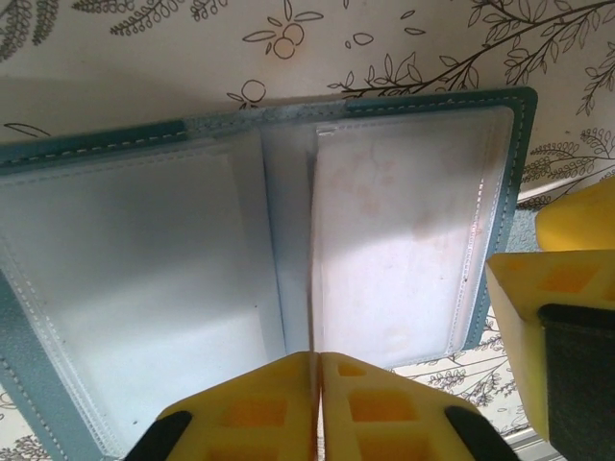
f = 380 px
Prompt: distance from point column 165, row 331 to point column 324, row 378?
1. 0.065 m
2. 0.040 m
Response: 1

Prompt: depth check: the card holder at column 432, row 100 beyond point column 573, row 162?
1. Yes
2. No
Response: 2

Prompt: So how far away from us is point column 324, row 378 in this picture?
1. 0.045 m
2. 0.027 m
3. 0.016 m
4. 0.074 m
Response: 4

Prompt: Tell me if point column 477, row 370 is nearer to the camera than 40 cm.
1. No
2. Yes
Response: 2

